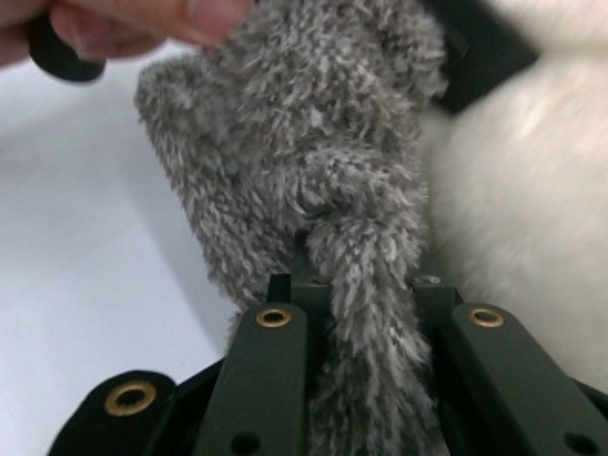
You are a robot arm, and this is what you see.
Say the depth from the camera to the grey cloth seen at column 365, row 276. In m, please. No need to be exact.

0.07 metres

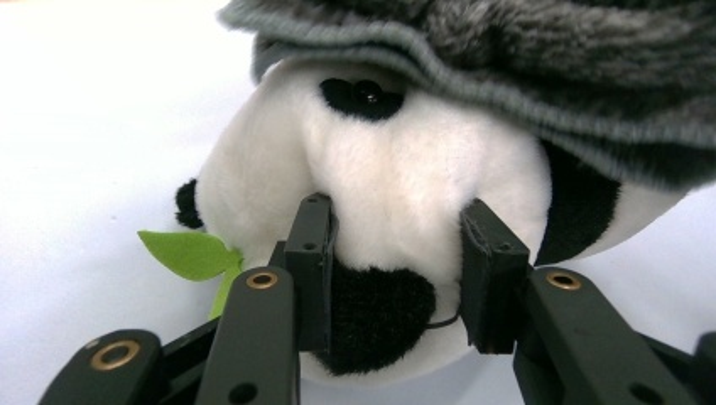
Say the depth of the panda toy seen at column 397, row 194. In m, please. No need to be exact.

0.08 metres

